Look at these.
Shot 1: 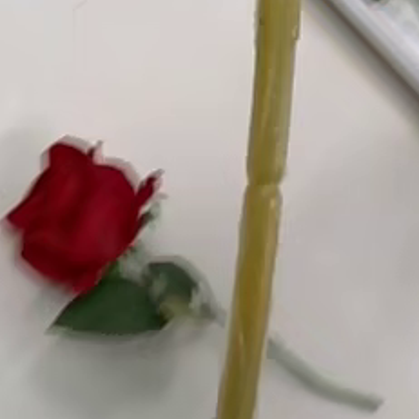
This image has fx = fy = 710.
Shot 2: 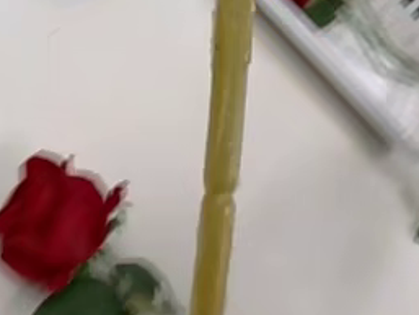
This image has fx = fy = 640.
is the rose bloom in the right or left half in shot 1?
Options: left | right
left
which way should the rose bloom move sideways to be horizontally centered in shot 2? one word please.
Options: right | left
right
